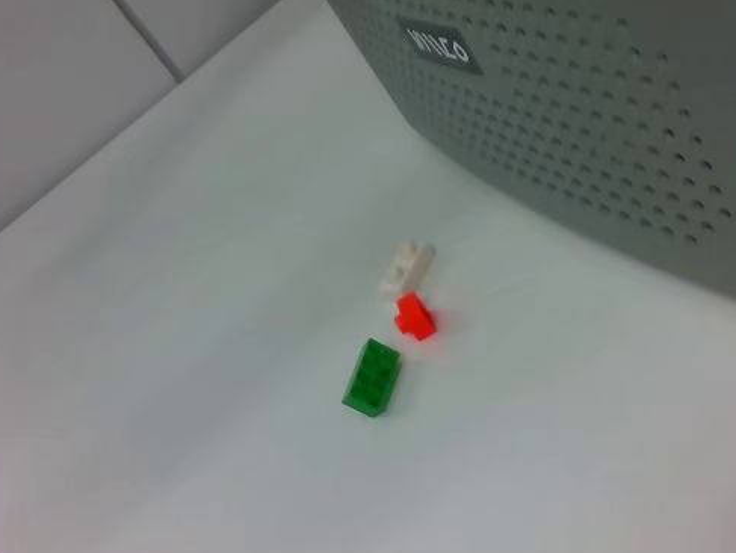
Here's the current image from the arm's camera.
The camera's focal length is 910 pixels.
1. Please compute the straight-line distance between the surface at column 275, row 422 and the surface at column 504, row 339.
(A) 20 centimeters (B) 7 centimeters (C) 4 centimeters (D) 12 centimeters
D
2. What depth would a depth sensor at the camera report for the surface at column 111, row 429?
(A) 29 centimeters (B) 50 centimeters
B
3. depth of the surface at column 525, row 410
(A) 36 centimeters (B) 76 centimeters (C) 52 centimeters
A
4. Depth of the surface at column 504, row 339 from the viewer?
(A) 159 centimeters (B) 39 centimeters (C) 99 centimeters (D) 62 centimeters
B
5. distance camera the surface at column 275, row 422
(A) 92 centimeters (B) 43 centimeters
B
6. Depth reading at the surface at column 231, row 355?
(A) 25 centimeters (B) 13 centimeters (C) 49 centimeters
C
